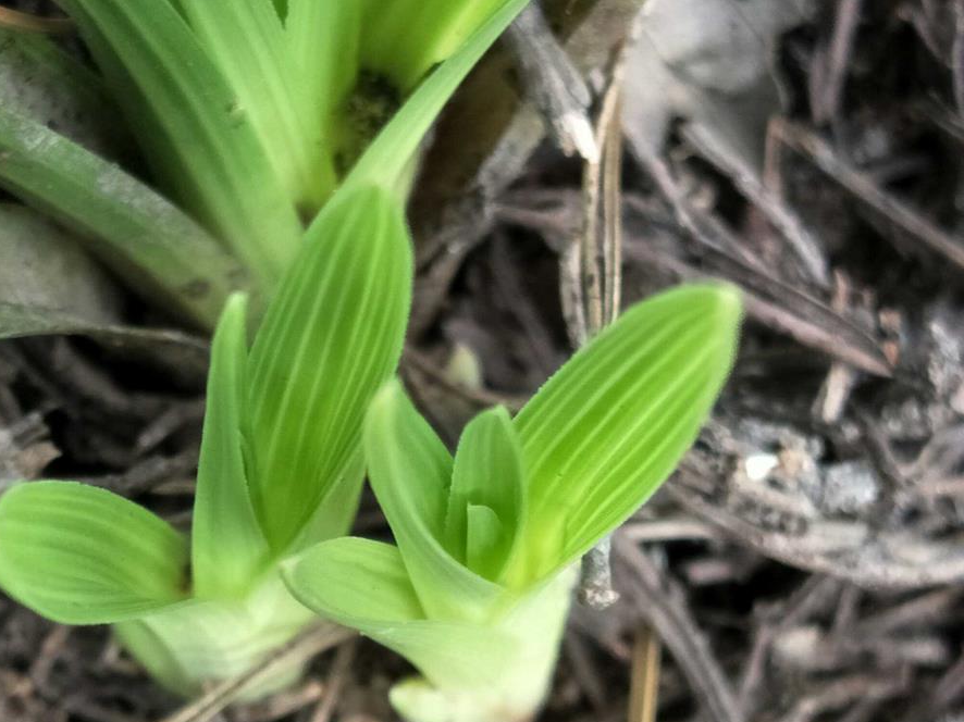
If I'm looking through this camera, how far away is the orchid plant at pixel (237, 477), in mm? 122 millimeters
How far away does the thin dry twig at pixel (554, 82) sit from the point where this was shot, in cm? 13.8 centimeters
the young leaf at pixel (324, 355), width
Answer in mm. 12 millimeters
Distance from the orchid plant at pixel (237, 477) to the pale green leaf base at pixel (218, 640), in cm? 3.0 centimeters
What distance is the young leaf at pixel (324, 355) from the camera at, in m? 0.127 meters
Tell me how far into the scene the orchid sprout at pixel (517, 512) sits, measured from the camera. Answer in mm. 120 millimeters
